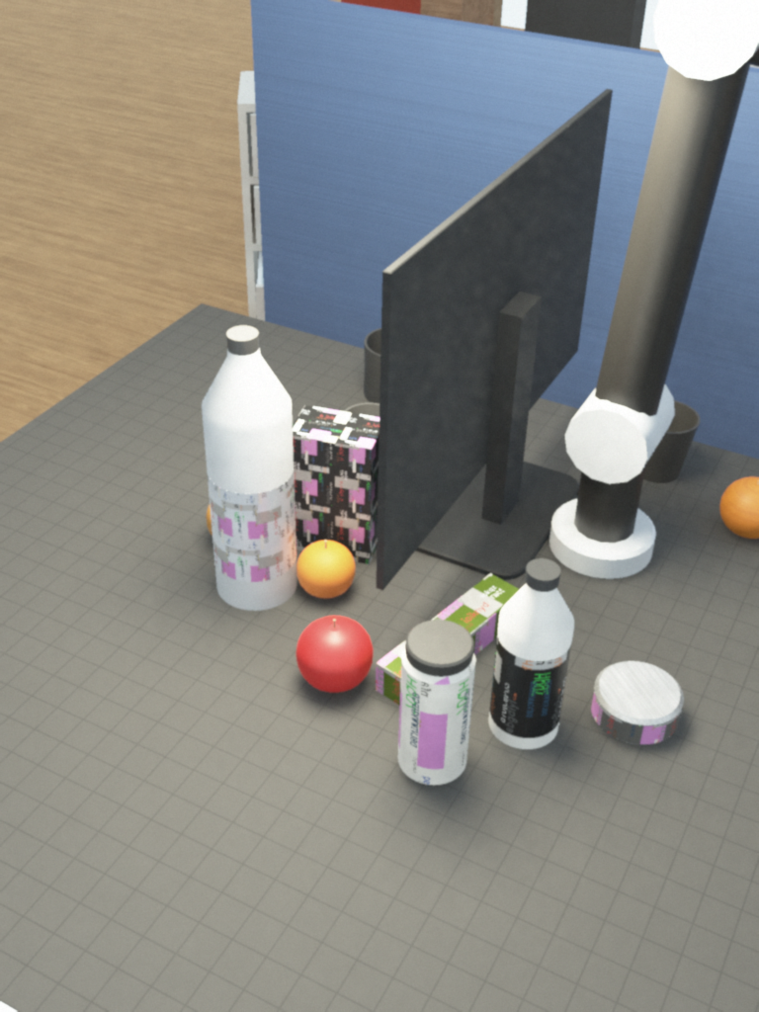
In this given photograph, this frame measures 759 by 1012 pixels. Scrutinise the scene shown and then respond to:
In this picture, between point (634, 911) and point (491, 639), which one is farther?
point (491, 639)

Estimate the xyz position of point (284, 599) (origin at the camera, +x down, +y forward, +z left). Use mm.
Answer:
(101, 1275, 103)

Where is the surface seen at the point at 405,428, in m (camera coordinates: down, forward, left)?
(-0.072, 1.091, -0.024)

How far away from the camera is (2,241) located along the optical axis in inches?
142.09

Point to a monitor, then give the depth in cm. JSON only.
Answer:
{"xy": [485, 360], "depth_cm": 123.6}

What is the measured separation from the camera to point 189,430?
60.85 inches

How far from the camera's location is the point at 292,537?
1.243 metres

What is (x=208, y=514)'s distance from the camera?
4.362 feet

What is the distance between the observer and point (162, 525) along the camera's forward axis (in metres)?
1.383

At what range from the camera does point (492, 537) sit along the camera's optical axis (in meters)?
1.359

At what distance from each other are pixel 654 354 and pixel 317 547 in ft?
1.318

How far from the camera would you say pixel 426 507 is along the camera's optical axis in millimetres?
1207

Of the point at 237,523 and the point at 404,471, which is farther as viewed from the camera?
the point at 237,523

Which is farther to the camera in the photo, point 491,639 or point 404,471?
point 491,639

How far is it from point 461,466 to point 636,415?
0.632 feet

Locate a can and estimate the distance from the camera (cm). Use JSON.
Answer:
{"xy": [636, 703], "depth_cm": 111.8}

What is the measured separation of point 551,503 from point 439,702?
467 millimetres

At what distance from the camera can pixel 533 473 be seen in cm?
146.2

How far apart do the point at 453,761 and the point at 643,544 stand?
15.32 inches
